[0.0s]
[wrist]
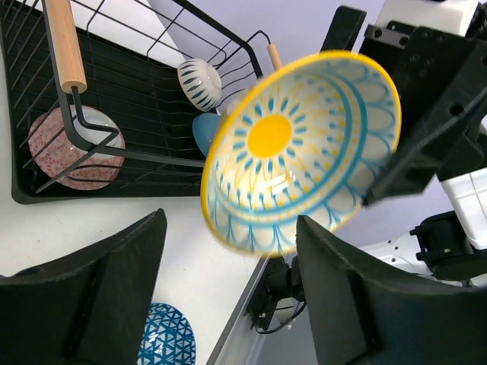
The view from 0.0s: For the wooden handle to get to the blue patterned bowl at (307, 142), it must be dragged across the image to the right.
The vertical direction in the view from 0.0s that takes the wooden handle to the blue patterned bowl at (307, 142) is down.
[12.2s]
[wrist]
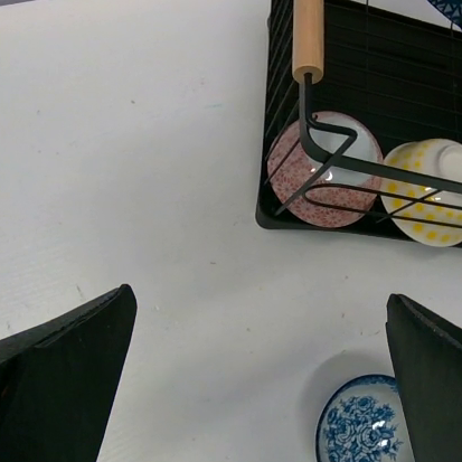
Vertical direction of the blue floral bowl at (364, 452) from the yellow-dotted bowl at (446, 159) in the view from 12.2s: down
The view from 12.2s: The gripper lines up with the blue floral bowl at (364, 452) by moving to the right.
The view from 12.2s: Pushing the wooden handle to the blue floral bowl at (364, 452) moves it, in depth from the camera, farther
